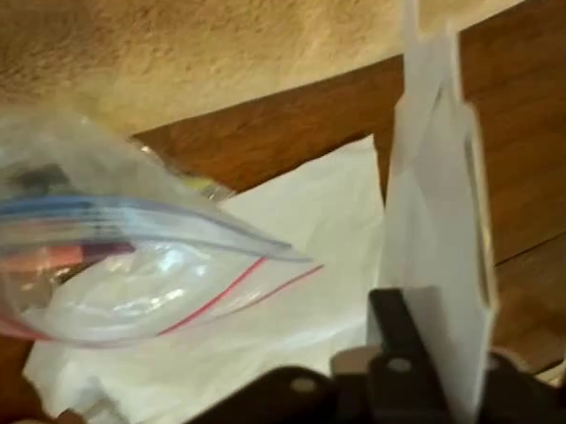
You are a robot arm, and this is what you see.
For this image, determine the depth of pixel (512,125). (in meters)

The depth is 0.414 m.

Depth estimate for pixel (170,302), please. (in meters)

It's about 0.311 m away.

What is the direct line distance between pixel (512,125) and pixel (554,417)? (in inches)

roughly 13.2 in

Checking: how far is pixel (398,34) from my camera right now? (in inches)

12.9 in.

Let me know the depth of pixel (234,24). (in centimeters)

Depth: 28.1 cm.

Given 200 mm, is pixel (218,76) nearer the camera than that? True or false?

false

